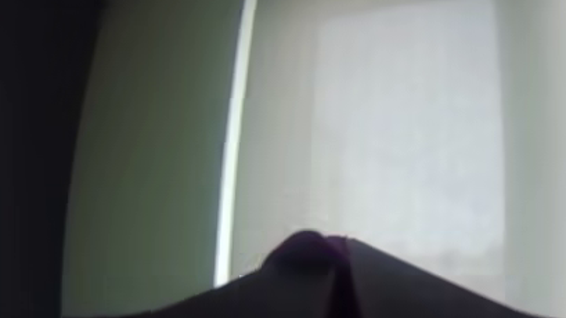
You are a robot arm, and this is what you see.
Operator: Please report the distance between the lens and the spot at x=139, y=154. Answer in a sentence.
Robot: Along the camera's viewing axis, the spot at x=139, y=154 is 43.4 inches out.
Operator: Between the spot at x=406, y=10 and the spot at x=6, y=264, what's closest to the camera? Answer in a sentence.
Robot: Of the spot at x=406, y=10 and the spot at x=6, y=264, the one in front from the camera's view is the spot at x=406, y=10.
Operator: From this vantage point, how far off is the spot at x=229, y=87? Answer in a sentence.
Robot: The camera sees the spot at x=229, y=87 at a depth of 38.3 inches.
